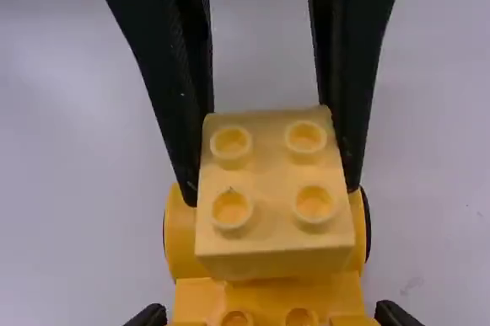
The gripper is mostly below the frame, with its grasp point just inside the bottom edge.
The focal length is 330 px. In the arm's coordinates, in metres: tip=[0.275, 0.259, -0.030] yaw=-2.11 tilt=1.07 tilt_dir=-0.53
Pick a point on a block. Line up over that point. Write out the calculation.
Block: pixel (274, 217)
Spot straight below the gripper: (273, 321)
Gap right in the picture ≈ 0.002 m
Gap up in the picture ≈ 0.010 m
Picture right, in the arm's axes = (cos(yaw), sin(yaw)) = (cos(-2.11), sin(-2.11)) = (-0.513, -0.858)
Picture up, in the arm's axes = (-sin(yaw), cos(yaw)) = (0.858, -0.513)
Move = gap right * picture right + gap up * picture up = 0.002 * (-0.513, -0.858) + 0.010 * (0.858, -0.513) = (0.008, -0.007) m
Target = tip + move = (0.275, 0.259) + (0.008, -0.007) = (0.283, 0.252) m
Length of the move = sqrt(0.008^2 + (-0.007)^2) = 0.011 m
Lined up before moving (within 0.02 m)? 0.011 < 0.02, so yes
